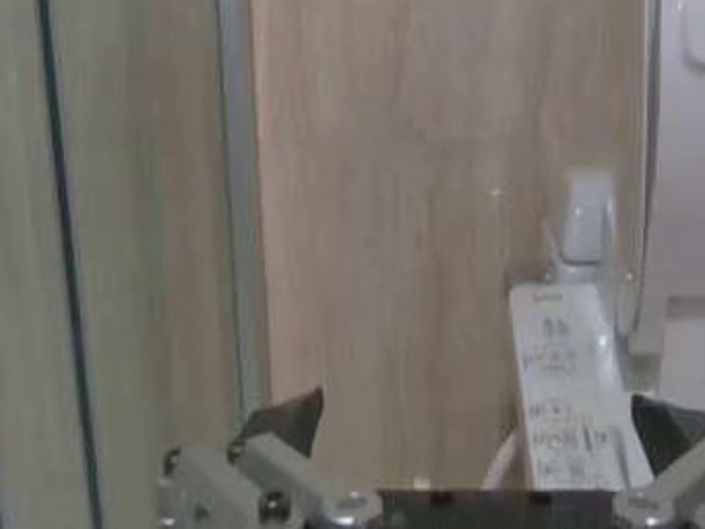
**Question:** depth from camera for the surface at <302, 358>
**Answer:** Approximately 893 millimeters.

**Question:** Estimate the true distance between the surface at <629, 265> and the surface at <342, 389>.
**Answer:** Approximately 456 millimeters.

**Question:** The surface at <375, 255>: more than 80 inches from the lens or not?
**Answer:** No.

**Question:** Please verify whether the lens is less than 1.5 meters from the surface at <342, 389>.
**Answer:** Yes.

